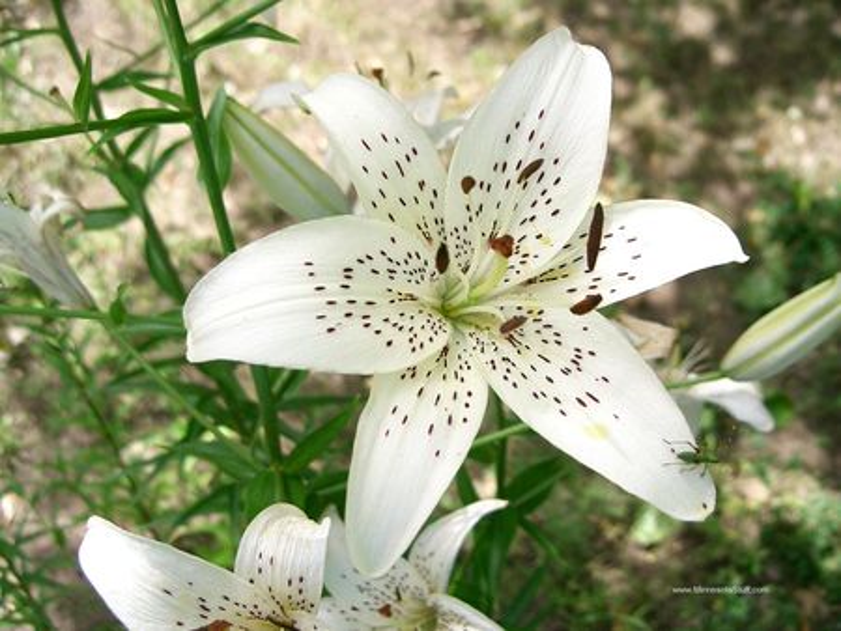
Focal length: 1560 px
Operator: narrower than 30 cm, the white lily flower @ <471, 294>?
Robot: yes
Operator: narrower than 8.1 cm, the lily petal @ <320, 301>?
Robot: yes
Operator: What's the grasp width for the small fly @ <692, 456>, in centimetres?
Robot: ~0.6 cm
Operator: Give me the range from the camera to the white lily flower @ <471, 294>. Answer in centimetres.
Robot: ~42.1 cm
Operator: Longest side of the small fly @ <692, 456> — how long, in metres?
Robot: ~0.014 m
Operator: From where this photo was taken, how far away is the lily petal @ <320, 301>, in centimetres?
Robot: ~38.9 cm
